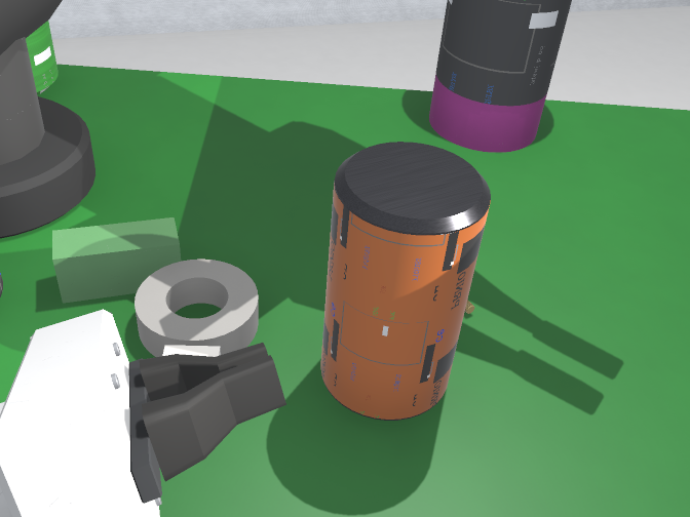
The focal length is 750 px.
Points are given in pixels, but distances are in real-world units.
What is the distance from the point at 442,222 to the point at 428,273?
24 mm

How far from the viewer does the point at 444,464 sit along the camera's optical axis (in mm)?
347

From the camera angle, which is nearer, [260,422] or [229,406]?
[229,406]

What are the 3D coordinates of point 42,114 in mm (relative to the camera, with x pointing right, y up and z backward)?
(-197, 94, -497)

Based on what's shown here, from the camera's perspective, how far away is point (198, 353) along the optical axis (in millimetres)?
356

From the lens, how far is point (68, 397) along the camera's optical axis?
21.7 centimetres

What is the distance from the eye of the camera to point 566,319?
42.9 centimetres

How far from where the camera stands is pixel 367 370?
13.40 inches

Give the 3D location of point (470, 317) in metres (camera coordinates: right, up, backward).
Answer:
(0.072, -0.034, -0.425)

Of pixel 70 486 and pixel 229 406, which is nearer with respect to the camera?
pixel 70 486

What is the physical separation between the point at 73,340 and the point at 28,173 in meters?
0.21

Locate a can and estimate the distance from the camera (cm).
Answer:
[398,276], 30.1 cm

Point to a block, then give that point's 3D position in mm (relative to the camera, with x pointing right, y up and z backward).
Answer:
[112,256], at (-123, 1, -402)

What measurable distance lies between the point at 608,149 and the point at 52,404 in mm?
492

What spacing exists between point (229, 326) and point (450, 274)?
0.423ft

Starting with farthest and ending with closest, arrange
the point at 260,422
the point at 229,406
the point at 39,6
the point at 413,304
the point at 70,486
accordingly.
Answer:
1. the point at 39,6
2. the point at 260,422
3. the point at 413,304
4. the point at 229,406
5. the point at 70,486

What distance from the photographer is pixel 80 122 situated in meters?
0.49

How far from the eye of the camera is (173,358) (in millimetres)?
284

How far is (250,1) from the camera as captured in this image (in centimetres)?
281.5
